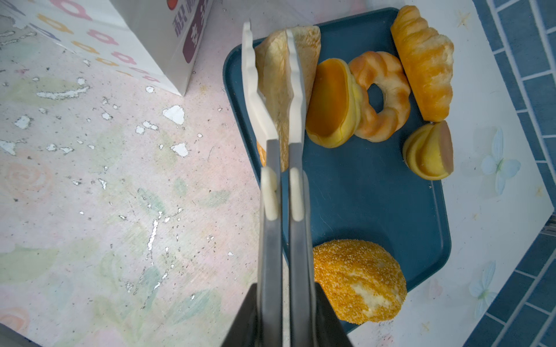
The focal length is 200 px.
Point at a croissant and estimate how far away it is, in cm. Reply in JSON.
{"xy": [424, 60], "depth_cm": 22.2}
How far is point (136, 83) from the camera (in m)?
0.20
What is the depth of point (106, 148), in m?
0.20
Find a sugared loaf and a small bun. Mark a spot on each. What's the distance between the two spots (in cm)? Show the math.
Sugared loaf: at (358, 279), depth ≈ 22.8 cm
Small bun: at (430, 150), depth ≈ 23.5 cm
Gap in the image plane ≈ 16.7 cm
Depth gap = 23.5 - 22.8 = 0.7 cm
Total distance = √(gap in the image plane² + depth gap²) = √(16.7² + 0.7²) = 16.7 cm
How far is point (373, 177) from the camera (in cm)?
28.3
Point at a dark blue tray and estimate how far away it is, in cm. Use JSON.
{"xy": [360, 195], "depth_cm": 28.0}
